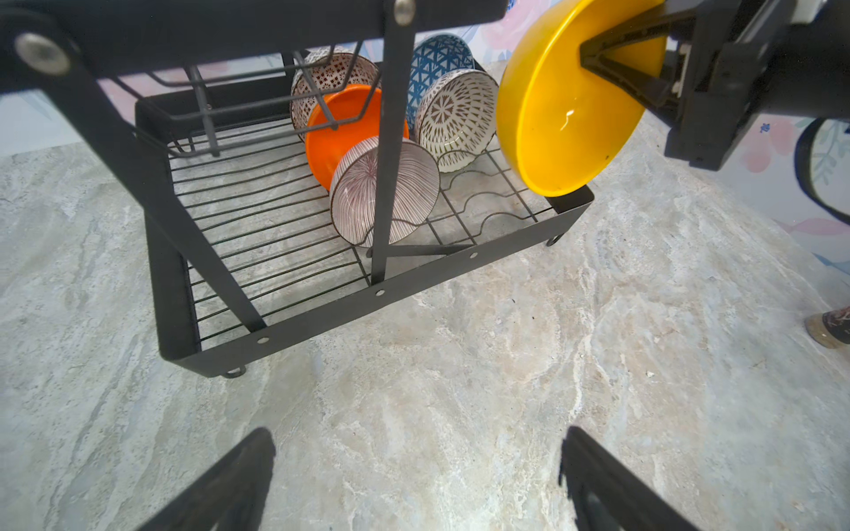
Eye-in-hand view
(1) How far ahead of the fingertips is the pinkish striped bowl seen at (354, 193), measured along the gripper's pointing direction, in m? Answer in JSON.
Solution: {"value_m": 0.251}
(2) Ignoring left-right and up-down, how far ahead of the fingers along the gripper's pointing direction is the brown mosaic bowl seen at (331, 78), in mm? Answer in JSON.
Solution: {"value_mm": 289}
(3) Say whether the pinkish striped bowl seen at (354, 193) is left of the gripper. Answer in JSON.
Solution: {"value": true}
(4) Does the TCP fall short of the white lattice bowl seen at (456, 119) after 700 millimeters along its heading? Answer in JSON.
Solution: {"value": false}
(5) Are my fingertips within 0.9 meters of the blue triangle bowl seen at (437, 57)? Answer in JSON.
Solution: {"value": true}
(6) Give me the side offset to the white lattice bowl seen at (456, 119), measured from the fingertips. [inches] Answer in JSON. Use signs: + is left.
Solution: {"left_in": -2.2}
